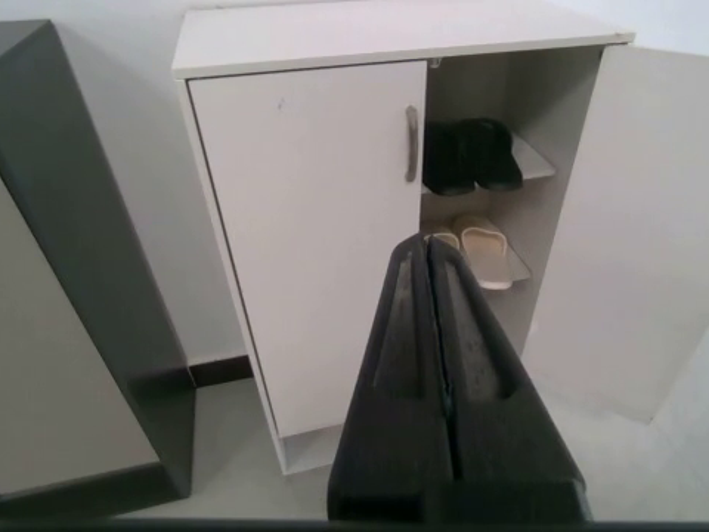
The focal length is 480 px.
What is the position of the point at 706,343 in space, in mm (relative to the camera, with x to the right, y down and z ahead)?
(803, 177, 1076)

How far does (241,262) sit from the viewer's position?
600 mm

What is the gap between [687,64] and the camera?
0.50m

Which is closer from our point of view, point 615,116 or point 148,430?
point 615,116

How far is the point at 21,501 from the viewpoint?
822 mm

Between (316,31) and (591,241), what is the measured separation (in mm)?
447

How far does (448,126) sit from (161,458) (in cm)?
69.7

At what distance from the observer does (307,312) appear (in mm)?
673

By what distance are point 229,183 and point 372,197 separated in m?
0.16

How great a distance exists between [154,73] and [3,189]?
0.30 meters

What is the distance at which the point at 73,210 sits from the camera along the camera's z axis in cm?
61.8

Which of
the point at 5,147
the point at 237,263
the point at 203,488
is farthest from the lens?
the point at 203,488

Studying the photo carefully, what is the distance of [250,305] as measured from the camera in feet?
2.11

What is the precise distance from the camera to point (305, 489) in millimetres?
921

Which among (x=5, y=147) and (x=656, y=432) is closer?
(x=5, y=147)

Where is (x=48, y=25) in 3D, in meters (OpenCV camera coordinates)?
(-0.374, -0.294, 0.635)

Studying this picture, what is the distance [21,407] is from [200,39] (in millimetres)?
529

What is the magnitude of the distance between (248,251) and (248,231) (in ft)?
0.10

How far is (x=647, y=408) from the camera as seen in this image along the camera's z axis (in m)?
0.78

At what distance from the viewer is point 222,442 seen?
1.00 m

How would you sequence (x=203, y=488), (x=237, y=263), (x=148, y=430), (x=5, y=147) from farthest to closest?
(x=203, y=488) → (x=148, y=430) → (x=237, y=263) → (x=5, y=147)

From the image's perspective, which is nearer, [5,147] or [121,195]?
[5,147]

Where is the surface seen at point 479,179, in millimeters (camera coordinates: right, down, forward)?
(169, -117, 666)
